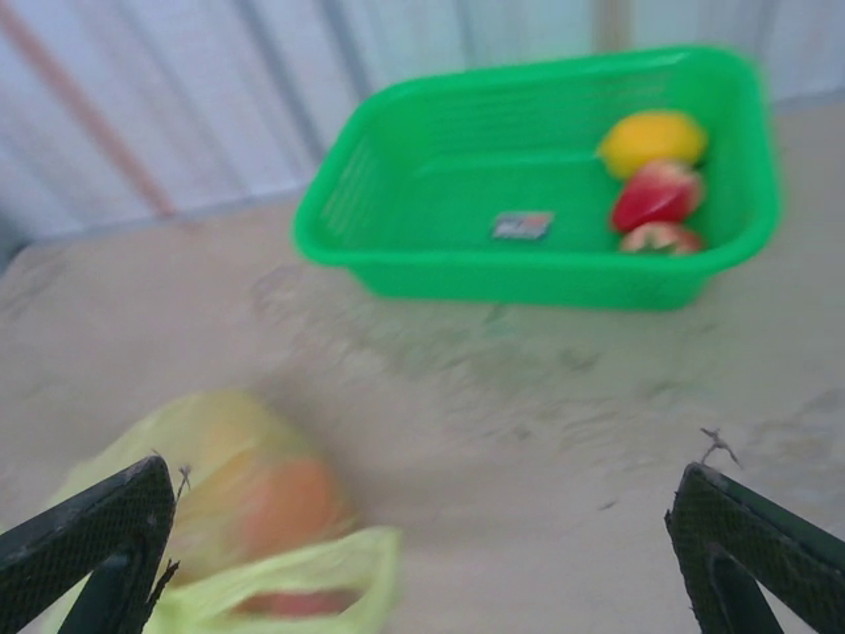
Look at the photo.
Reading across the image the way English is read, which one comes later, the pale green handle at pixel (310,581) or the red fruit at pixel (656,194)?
The red fruit
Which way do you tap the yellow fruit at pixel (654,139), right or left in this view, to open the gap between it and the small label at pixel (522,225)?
Right
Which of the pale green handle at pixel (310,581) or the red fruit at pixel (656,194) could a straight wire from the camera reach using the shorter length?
The pale green handle
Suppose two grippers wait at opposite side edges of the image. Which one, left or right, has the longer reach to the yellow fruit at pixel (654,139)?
Left
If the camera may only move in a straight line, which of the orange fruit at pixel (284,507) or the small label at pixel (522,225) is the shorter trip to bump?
The orange fruit
